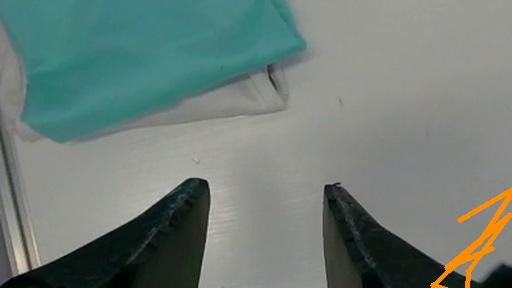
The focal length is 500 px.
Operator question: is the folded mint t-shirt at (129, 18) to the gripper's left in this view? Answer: Yes.
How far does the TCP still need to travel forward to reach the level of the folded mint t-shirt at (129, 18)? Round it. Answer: Approx. 24 centimetres.
